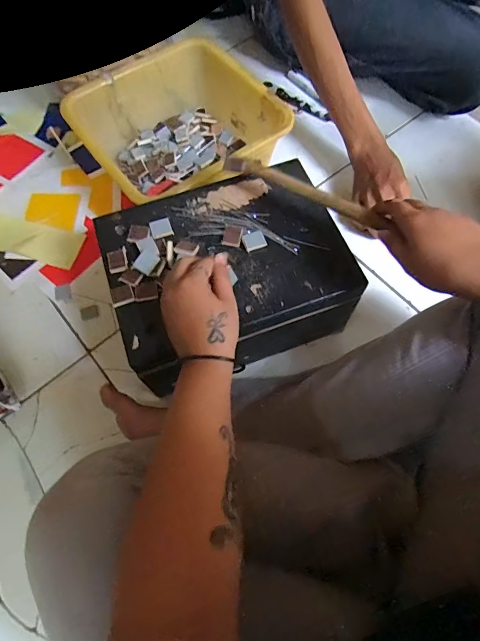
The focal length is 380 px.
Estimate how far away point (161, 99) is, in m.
0.557
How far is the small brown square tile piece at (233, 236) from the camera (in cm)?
45.7
